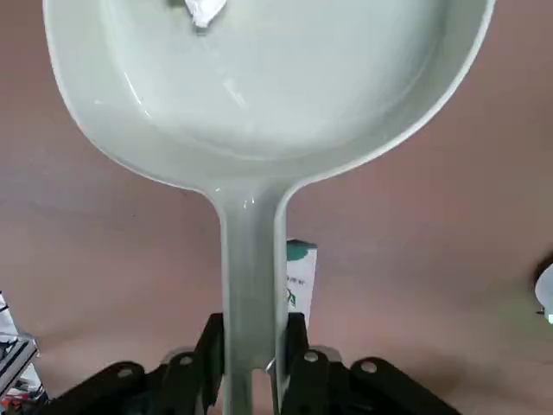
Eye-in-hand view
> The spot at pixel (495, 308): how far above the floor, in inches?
Approx. 0.0 in.
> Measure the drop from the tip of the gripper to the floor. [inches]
Approx. 12.0 in.
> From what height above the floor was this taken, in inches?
Approx. 15.8 in.
